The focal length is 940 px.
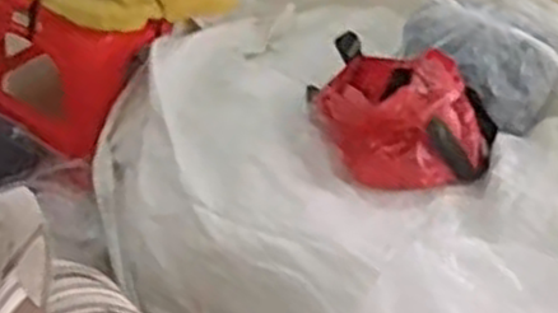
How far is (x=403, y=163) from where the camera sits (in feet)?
3.868

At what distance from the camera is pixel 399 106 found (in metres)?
1.153

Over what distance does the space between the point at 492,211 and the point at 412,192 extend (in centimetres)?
10.2

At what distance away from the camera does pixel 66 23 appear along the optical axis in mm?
1399

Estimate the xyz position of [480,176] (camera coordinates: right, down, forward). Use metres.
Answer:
(0.259, 0.025, 1.203)

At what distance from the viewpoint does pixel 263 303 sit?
110.7 centimetres

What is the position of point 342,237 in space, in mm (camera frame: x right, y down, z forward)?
(76, 98, 1143)

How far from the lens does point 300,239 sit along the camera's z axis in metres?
1.125

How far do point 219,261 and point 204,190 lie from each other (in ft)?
0.336

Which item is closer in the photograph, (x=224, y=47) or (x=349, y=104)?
(x=349, y=104)

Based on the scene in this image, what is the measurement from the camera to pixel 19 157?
1453 millimetres

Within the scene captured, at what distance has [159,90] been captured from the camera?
1.302 metres

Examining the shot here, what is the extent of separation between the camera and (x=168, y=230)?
119.6 centimetres

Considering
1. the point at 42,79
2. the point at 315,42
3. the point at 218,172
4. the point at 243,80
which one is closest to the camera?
the point at 218,172

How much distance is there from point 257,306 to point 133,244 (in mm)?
214

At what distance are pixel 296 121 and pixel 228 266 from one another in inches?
9.66

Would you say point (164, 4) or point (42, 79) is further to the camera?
point (42, 79)

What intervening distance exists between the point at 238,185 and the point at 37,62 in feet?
1.956

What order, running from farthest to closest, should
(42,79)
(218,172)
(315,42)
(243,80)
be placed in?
1. (42,79)
2. (315,42)
3. (243,80)
4. (218,172)

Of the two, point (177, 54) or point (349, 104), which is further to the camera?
point (177, 54)

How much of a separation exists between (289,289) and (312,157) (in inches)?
7.91

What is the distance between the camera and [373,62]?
1.341 metres

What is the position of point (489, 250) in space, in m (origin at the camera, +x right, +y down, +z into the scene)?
(0.210, 0.093, 0.937)
